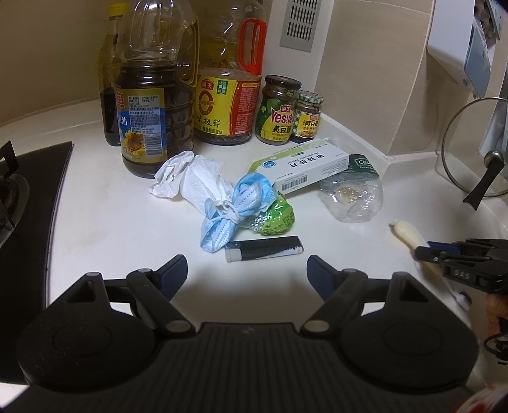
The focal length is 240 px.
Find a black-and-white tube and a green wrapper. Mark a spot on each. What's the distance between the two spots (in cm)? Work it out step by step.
Black-and-white tube: pixel (264, 253), depth ≈ 23.5 cm
Green wrapper: pixel (276, 219), depth ≈ 24.9 cm
Gap in the image plane ≈ 3.6 cm
Depth gap = 24.9 − 23.5 = 1.4 cm
Total distance = √(gap in the image plane² + depth gap²) = √(3.6² + 1.4²) = 3.9 cm
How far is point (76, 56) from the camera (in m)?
0.32
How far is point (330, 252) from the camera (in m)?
0.26
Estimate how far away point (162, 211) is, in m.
0.27
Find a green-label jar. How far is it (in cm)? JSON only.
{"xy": [279, 110], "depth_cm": 39.2}
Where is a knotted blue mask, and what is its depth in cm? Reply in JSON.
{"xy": [233, 211], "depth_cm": 22.2}
